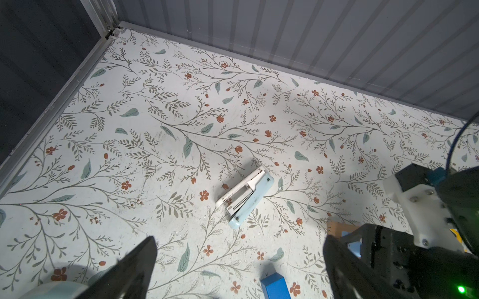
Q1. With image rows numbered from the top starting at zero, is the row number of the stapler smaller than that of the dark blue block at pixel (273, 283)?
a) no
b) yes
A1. b

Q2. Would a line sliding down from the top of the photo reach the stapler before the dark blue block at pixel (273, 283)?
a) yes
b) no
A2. a

